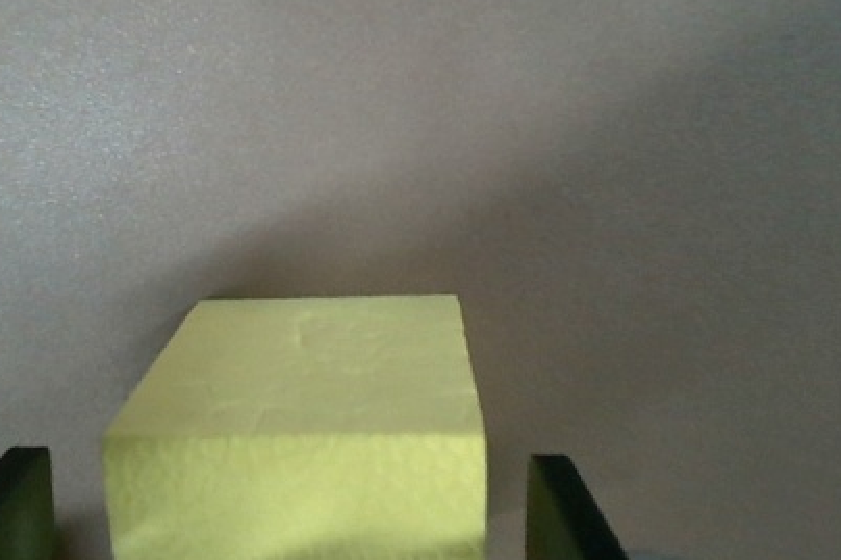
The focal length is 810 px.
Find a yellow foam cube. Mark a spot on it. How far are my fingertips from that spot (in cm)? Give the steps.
Where the fingertips would meet: at (291, 495), depth ≈ 16.4 cm
Yellow foam cube: at (296, 467), depth ≈ 12.5 cm
Forward = object depth − fingertip depth = 12.5 − 16.4 = -3.9 cm
Right of the fingertips ≈ 0.3 cm
Down from the fingertips ≈ -1.9 cm
Total distance = √(forward² + right² + down²) = √((-3.9)² + 0.3² + (-1.9)²) = 4.3 cm
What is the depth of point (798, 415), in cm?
18.5
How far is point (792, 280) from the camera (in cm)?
17.9
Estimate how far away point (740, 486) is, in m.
0.190
